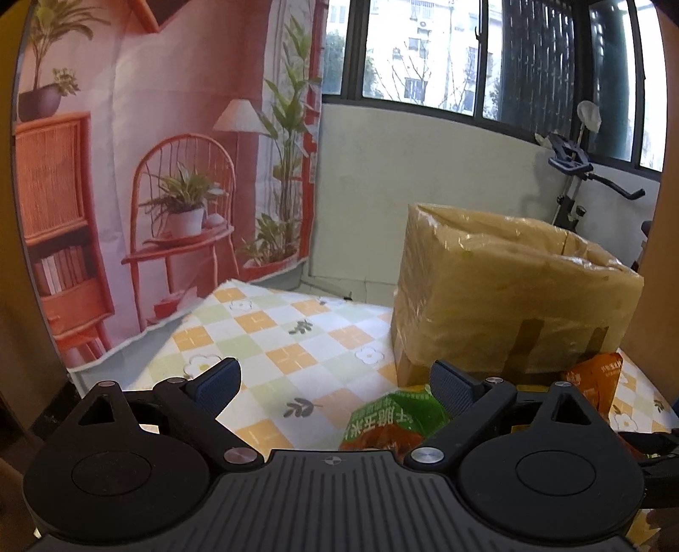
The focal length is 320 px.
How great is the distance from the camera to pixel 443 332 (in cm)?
30.2

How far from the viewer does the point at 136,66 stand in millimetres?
585

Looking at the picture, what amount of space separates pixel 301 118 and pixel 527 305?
1280 millimetres

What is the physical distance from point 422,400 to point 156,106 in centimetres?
95.2

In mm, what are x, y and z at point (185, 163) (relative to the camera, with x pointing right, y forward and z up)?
(-461, 867, 384)

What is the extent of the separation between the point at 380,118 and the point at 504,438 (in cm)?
173.7

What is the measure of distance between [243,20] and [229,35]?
0.311 feet

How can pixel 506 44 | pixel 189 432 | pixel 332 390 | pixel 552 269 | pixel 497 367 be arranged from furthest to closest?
pixel 506 44, pixel 332 390, pixel 497 367, pixel 552 269, pixel 189 432

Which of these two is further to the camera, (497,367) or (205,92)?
(205,92)

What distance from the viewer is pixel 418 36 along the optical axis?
1.387m

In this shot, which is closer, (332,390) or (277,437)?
(277,437)

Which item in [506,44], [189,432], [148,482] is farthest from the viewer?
[506,44]

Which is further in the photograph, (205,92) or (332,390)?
(205,92)

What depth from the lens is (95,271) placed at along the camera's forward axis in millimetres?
700

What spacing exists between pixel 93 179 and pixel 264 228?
0.742 meters

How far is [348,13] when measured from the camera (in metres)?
1.356

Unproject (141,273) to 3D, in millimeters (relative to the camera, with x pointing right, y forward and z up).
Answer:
(-586, 849, 42)

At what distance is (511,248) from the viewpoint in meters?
0.259

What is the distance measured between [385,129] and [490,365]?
1.538 metres

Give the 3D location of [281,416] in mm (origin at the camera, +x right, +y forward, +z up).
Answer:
(-61, 346, -149)

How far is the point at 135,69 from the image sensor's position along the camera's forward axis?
587 mm

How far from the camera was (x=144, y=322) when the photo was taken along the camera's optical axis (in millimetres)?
897

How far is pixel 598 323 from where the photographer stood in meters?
0.274
